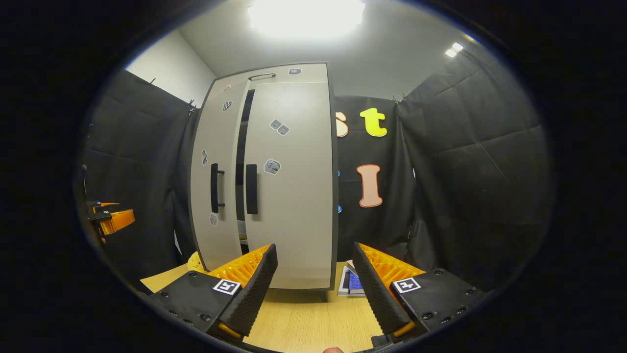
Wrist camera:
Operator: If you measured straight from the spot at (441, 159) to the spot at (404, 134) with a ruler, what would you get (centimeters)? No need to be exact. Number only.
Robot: 43
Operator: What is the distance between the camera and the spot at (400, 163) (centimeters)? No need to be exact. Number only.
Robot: 96
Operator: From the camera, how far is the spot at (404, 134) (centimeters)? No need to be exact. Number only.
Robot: 93
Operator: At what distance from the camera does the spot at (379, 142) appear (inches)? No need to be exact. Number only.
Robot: 38
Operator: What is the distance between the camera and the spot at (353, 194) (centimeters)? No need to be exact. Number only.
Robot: 96
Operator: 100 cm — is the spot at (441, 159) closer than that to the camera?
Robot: yep
